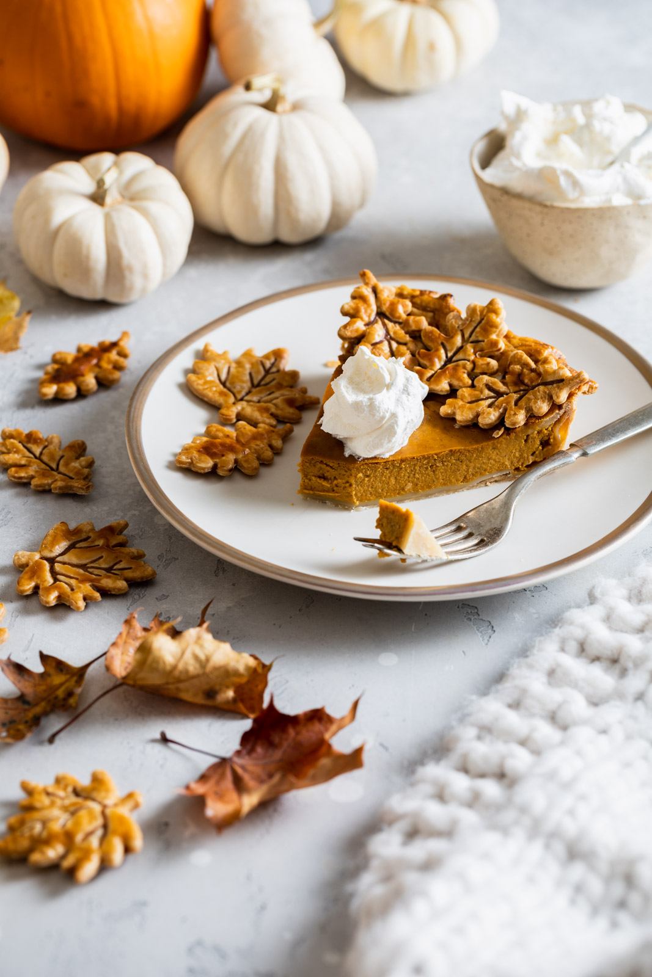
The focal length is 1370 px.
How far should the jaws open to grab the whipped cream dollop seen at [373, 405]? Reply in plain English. About 3.9 cm.
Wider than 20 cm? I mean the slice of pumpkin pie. No.
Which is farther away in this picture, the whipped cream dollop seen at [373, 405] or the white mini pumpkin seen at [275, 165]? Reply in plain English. The white mini pumpkin is deeper.
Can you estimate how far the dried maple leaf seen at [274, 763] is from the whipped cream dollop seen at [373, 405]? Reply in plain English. Estimated: 14.4 cm.
